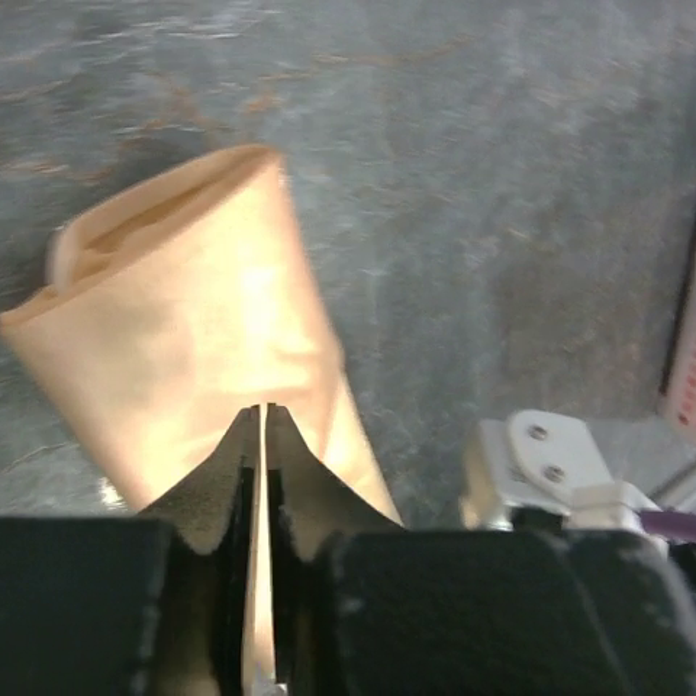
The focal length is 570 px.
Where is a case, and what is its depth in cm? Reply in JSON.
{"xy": [190, 319], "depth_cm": 15.7}
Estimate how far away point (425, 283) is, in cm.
25.5
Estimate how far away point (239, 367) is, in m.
0.173
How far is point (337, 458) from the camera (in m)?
0.222
